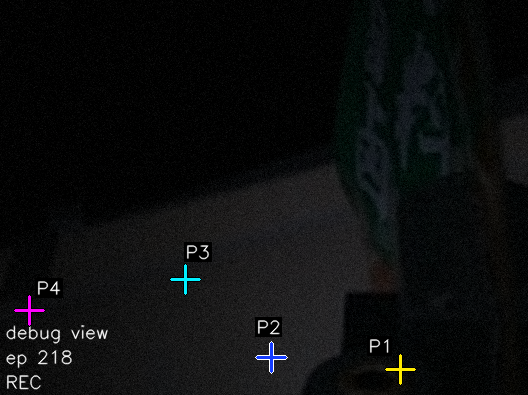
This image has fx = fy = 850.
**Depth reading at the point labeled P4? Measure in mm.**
309 millimetres

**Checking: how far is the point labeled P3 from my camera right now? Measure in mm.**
316 millimetres

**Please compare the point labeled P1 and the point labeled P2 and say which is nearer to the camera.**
the point labeled P1

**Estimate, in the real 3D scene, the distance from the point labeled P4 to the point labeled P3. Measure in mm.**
54 millimetres

